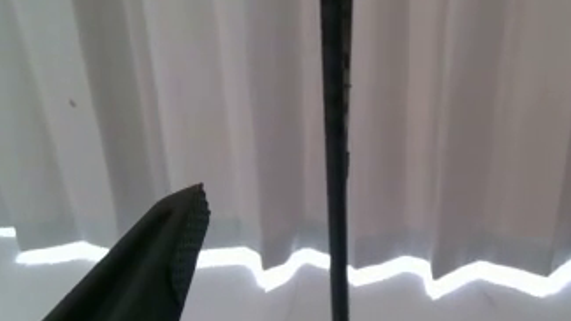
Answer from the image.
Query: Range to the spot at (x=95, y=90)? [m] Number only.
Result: 1.28
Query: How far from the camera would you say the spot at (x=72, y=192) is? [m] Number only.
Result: 1.37
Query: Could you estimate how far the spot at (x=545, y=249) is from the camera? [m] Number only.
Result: 1.21
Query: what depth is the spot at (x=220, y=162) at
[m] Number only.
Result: 1.32
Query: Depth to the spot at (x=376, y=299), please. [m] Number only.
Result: 1.21
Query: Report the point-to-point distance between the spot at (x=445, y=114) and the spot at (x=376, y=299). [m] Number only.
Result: 0.42
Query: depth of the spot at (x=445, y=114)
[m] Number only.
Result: 1.15
